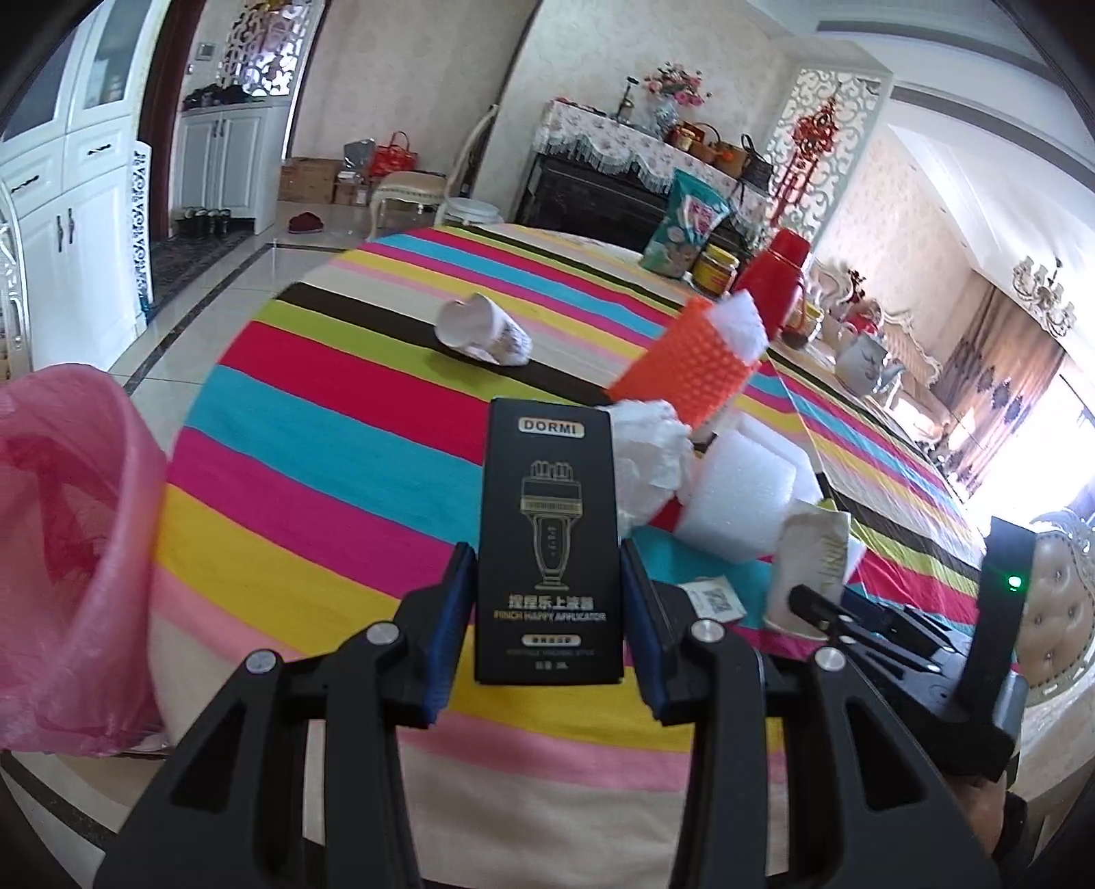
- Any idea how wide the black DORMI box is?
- I'd put it at 3.9 centimeters.
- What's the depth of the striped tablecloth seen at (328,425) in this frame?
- Maybe 24.9 centimeters.
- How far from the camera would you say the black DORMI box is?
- Roughly 11.5 centimeters.
